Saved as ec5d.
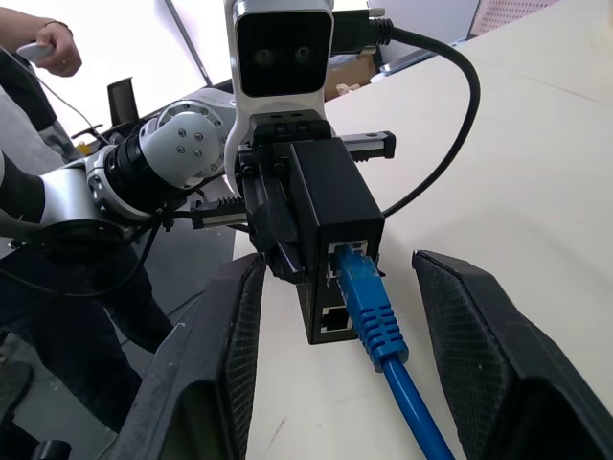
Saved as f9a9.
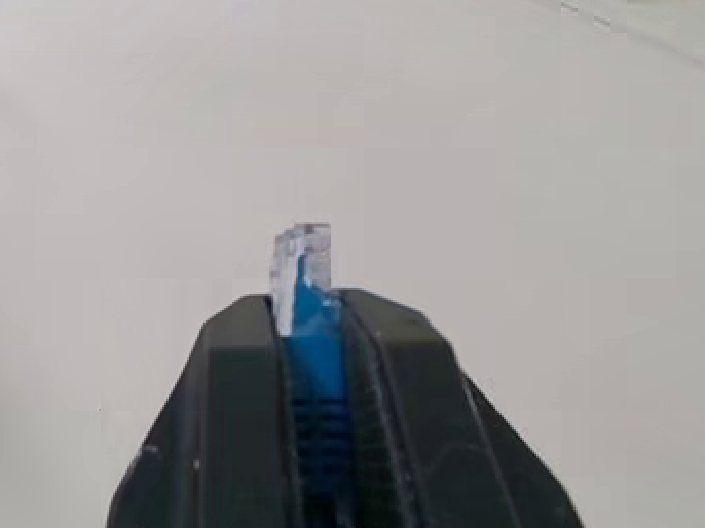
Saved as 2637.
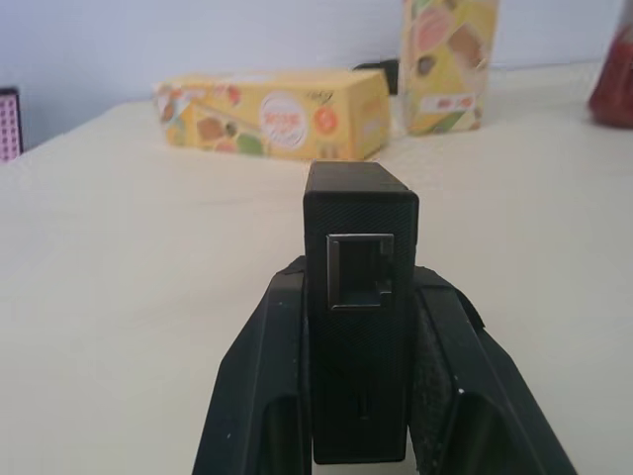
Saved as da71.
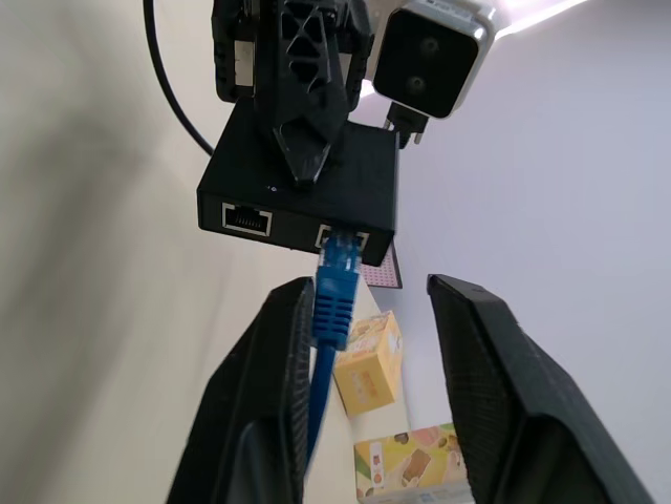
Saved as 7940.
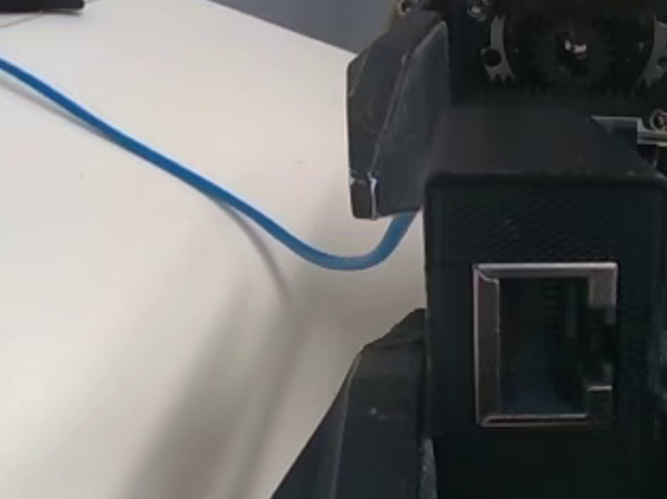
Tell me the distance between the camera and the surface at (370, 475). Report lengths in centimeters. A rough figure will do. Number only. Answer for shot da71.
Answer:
43
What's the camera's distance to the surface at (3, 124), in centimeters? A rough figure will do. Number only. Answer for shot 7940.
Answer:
39
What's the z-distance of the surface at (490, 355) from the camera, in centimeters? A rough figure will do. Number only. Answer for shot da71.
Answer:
7
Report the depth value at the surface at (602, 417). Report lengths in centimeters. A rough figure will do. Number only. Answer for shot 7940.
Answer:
7
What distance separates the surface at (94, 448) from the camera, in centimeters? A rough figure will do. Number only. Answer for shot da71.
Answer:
17
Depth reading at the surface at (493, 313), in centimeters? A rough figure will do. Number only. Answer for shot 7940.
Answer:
7
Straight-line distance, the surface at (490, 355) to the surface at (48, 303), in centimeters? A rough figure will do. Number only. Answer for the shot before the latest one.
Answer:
18
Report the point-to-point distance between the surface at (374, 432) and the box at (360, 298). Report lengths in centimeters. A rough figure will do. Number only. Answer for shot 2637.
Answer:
3
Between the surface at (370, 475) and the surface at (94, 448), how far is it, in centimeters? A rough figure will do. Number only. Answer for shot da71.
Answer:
33
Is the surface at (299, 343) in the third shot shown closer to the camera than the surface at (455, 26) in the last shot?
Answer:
Yes.
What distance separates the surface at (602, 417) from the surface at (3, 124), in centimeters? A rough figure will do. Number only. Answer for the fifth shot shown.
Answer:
37
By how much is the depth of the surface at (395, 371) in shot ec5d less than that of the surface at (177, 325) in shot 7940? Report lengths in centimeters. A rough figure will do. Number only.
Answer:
21
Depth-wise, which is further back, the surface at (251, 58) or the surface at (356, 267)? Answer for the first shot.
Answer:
surface at (251, 58)
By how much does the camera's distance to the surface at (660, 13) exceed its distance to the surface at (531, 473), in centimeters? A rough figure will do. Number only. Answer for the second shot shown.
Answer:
19
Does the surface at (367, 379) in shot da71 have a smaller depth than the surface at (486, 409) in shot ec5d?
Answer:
No.
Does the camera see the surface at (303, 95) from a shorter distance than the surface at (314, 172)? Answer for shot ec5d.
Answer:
No.
